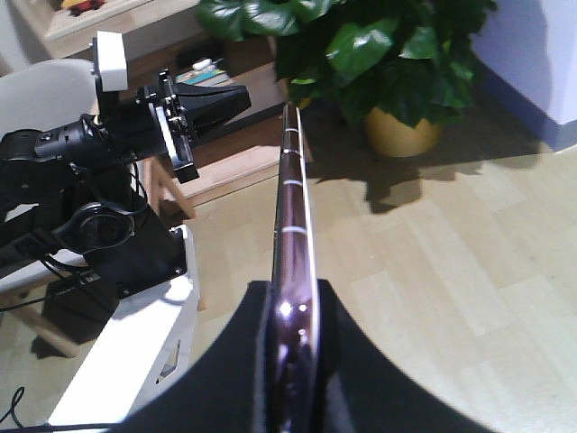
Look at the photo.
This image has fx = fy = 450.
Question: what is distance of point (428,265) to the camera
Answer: The camera is 134.8 centimeters from point (428,265).

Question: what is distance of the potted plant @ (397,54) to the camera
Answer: The camera is 110.3 centimeters from the potted plant @ (397,54).

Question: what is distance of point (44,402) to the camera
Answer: The camera is 140.6 centimeters from point (44,402).

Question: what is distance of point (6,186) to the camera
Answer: The camera is 42.1 centimeters from point (6,186).

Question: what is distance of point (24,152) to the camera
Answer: The camera is 41.5 centimeters from point (24,152).

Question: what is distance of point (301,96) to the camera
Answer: The camera is 129.9 centimeters from point (301,96).

